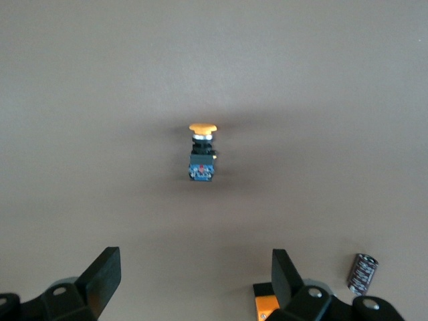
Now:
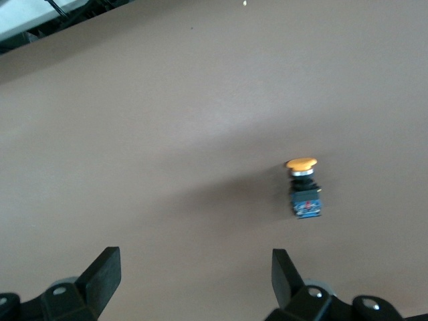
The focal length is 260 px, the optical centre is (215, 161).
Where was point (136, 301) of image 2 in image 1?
[21, 236]
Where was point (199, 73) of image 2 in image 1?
[118, 10]
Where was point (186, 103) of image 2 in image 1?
[99, 40]
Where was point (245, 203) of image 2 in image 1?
[144, 156]
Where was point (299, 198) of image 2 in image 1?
[194, 161]
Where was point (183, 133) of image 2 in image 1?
[92, 72]
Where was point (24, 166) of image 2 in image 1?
out of view
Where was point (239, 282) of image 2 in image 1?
[128, 231]
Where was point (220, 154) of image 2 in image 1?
[127, 103]
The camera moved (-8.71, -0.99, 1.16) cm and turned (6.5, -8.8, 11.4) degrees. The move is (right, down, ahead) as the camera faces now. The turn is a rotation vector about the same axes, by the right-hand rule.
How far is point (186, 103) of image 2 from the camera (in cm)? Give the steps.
Match in image 1: (99, 40)
Lens distortion: small
Without the rotation = (99, 40) rotated by (-6.5, 8.8, -11.4) degrees = (131, 99)
Parallax in x = 131 - 186 = -55 px
Pixels from centre = 131 - 215 = -84 px
Depth = (focal length × move right - pixels from centre × move ahead) / parallax = (260 × (-8.71) - (-84) × 1.16) / (-55) = (-2264.6 - (-97.44)) / (-55) = -2167.16 / (-55) = 39.4 cm
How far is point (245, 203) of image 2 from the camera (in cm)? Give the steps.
Match in image 1: (144, 156)
Lens distortion: small
Without the rotation = (144, 156) rotated by (-6.5, 8.8, -11.4) degrees = (188, 195)
Parallax in x = 188 - 245 = -57 px
Pixels from centre = 188 - 215 = -27 px
Depth = (focal length × move right - pixels from centre × move ahead) / parallax = (260 × (-8.71) - (-27) × 1.16) / (-57) = (-2264.6 - (-31.32)) / (-57) = -2233.28 / (-57) = 39.2 cm
